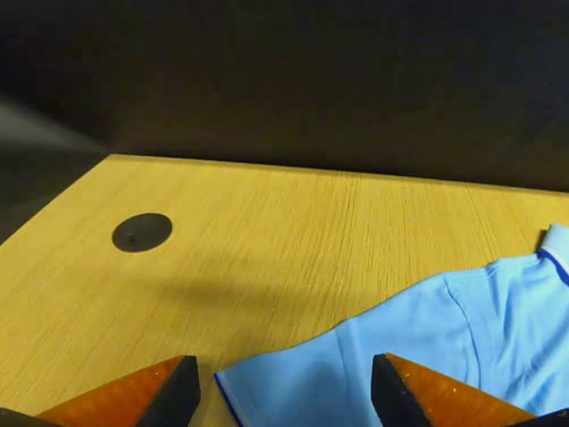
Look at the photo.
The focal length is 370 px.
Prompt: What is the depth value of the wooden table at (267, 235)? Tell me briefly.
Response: Maybe 25.9 centimeters.

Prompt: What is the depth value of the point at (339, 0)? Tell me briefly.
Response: Maybe 18.8 centimeters.

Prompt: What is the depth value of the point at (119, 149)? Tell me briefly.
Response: Maybe 35.9 centimeters.

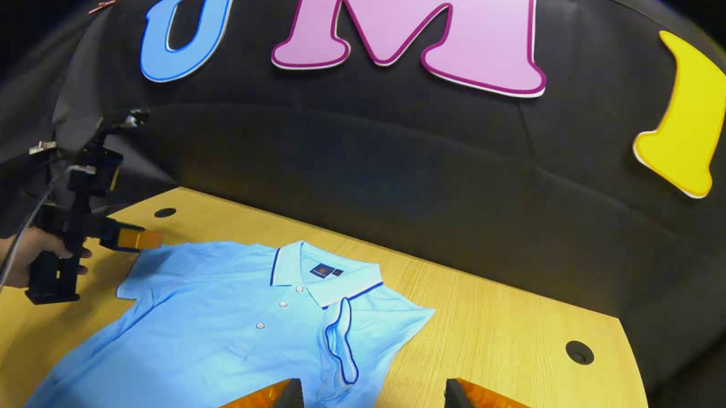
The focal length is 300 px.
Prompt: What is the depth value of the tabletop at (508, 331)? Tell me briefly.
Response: Maybe 31.9 centimeters.

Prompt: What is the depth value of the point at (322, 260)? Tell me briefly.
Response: Maybe 45.2 centimeters.

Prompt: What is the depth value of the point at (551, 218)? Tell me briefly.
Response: Maybe 34.3 centimeters.

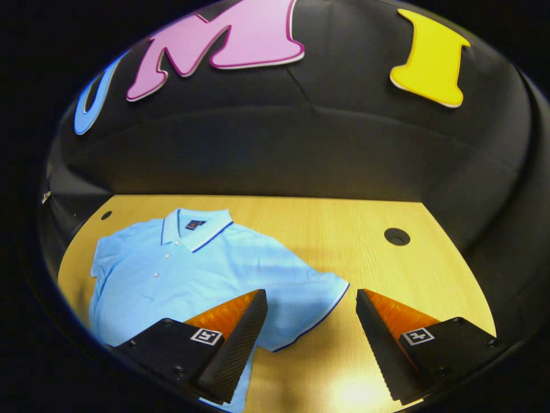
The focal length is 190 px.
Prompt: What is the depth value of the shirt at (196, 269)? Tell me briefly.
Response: Maybe 26.7 centimeters.

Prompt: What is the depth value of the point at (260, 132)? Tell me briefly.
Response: Maybe 30.2 centimeters.

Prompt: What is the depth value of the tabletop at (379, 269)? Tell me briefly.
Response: Maybe 23.5 centimeters.

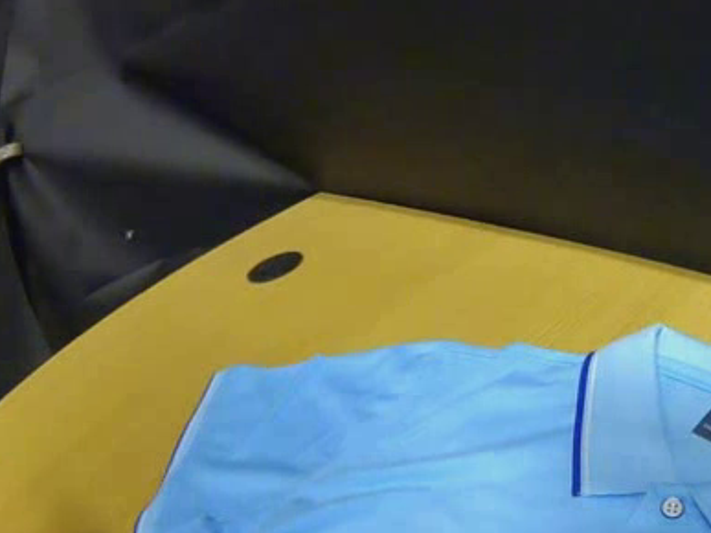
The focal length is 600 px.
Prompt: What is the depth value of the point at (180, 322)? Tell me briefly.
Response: Maybe 50.2 centimeters.

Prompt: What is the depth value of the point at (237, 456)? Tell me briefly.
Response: Maybe 31.4 centimeters.

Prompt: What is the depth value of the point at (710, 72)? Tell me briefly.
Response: Maybe 22.0 centimeters.

